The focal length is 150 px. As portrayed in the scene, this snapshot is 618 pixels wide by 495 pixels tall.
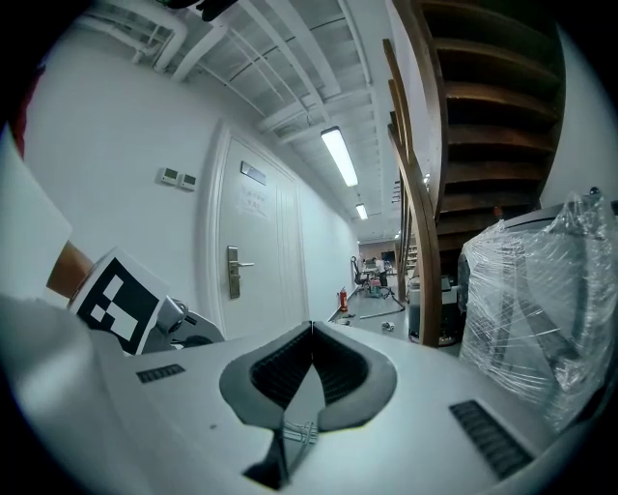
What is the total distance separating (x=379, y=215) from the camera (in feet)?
14.09

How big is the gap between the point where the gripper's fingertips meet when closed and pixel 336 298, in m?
2.69

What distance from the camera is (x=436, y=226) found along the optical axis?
1076 mm

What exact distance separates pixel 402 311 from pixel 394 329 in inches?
28.27

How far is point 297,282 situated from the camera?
154.7 cm

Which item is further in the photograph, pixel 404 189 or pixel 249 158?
pixel 404 189

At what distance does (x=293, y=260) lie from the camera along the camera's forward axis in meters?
1.53

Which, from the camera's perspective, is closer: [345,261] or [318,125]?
[318,125]

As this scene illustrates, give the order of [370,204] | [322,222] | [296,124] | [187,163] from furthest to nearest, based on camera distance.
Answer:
1. [370,204]
2. [322,222]
3. [296,124]
4. [187,163]

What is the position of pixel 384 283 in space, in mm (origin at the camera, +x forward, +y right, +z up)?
(3849, 2092, -1016)

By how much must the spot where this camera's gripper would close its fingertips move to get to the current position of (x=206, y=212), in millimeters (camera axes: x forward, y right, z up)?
(639, -617, 266)

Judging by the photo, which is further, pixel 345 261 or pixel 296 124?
pixel 345 261

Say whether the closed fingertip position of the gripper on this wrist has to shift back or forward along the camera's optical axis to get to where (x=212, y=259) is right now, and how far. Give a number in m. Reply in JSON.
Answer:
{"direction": "forward", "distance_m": 0.659}

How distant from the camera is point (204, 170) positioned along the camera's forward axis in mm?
743

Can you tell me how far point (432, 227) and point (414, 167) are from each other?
577 mm

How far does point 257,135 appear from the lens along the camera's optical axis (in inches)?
46.94

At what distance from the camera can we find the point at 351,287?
3705 millimetres

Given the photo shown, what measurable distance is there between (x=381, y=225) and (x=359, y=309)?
2730mm

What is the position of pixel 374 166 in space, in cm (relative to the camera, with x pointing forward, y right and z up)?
(229.8, 112.2, 145.3)

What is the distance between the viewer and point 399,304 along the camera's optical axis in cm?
266.6

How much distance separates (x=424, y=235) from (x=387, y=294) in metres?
2.86

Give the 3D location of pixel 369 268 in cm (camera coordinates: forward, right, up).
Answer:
(419.9, 174.3, -60.7)

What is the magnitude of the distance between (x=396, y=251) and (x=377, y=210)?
6.311ft

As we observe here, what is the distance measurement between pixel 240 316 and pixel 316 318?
3.834 ft

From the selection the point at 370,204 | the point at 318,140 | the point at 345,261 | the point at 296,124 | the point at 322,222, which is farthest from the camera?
the point at 370,204

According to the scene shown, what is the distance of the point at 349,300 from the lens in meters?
3.42

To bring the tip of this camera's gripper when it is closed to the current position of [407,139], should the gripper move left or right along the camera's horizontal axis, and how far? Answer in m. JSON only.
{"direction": "right", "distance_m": 0.828}
